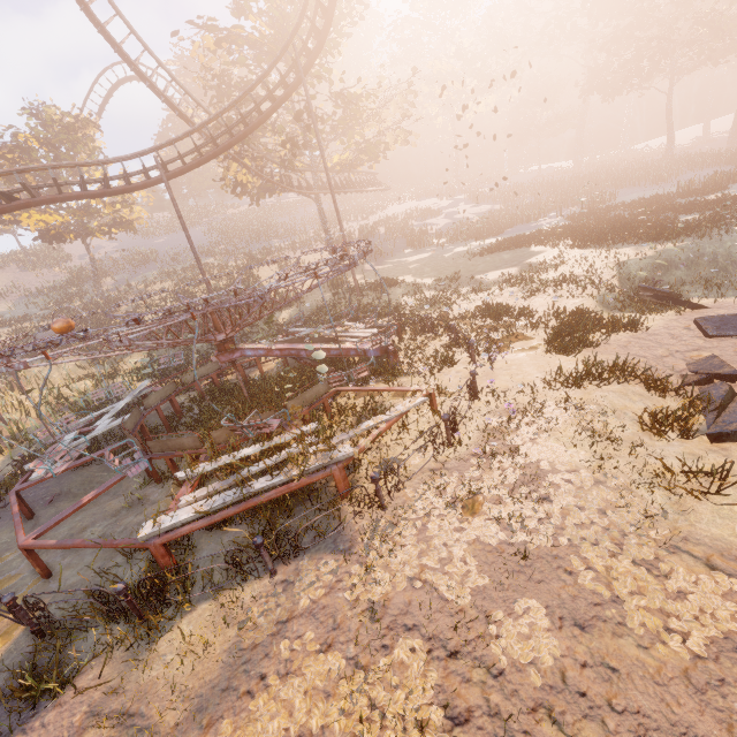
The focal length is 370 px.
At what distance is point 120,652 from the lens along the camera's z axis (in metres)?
5.07

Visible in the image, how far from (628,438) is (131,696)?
27.6 ft

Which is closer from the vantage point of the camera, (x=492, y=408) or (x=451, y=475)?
(x=451, y=475)

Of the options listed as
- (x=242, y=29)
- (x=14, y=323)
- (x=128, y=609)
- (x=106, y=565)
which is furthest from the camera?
(x=14, y=323)

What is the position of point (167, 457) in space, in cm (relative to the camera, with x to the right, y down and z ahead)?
(-476, 211, 873)

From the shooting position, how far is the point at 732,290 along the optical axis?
1179 centimetres

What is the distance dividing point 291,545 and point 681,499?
19.2 ft

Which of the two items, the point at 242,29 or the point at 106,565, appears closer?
the point at 106,565

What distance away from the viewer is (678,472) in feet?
19.2

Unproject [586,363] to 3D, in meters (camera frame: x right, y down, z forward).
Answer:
(5.14, -0.12, 8.69)

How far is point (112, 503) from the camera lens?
9.18m

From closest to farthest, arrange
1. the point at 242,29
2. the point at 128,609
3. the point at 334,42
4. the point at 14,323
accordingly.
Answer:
1. the point at 128,609
2. the point at 242,29
3. the point at 334,42
4. the point at 14,323

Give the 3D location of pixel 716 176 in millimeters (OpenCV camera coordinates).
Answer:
(24445, -13455, 25859)

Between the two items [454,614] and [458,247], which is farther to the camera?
[458,247]

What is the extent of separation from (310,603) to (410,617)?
1409mm

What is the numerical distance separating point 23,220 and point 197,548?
34728 mm

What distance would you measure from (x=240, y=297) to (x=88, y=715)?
9254mm

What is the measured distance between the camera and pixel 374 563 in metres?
5.30

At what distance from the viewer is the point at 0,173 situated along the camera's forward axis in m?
13.9

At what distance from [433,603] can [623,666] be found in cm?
198

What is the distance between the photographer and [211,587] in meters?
5.60

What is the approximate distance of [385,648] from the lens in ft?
14.0

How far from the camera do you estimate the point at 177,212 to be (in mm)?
17297
